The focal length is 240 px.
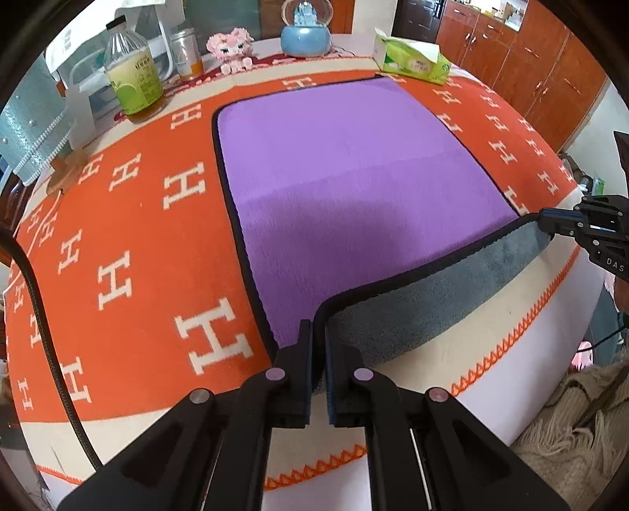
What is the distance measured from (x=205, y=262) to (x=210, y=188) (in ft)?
0.248

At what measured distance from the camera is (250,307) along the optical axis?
0.163 meters

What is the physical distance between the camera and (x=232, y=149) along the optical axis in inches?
8.52

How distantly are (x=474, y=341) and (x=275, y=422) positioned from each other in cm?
16.8

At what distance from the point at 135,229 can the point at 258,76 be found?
31.3 centimetres

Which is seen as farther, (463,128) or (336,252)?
(463,128)

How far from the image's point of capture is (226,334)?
0.155 meters

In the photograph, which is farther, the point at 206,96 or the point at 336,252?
the point at 206,96

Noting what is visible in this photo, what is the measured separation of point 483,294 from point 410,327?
0.075 m

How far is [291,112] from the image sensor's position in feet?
0.796

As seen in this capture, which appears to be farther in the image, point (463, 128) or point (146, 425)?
point (463, 128)

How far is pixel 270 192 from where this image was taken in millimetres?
196

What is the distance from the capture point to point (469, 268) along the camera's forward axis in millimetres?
154

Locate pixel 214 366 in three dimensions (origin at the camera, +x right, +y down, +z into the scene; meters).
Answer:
(-0.067, 0.069, 0.146)

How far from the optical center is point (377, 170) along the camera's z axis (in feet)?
0.690

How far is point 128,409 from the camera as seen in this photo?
12.5 centimetres

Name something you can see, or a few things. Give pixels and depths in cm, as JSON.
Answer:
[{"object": "orange blanket", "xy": [130, 236], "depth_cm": 18.3}, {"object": "purple towel", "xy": [346, 177], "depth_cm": 20.5}]

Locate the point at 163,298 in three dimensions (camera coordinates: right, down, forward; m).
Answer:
(-0.116, 0.025, 0.163)
